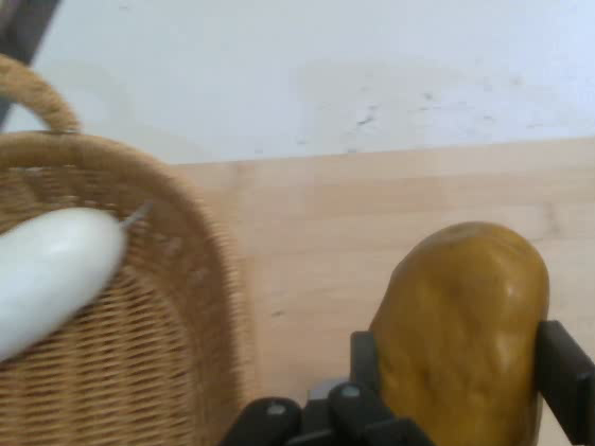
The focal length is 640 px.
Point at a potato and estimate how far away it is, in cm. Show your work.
Pixel: (461, 339)
Edge pixels: (374, 335), (535, 346)
Span in pixels = sqrt((535 - 374)^2 + (346 - 335)^2) = 161 px
Real span ≈ 4.4 cm
Depth = focal length * real span / span in pixels = 640 * 4.4 / 161 = 17.5 cm
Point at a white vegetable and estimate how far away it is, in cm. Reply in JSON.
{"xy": [53, 275], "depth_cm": 33.9}
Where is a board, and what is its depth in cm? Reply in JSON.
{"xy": [339, 255], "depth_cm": 37.6}
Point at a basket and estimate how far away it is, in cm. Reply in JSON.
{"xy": [128, 361], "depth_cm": 35.6}
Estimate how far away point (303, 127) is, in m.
0.417
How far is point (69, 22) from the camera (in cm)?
46.6
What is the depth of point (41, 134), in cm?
35.5
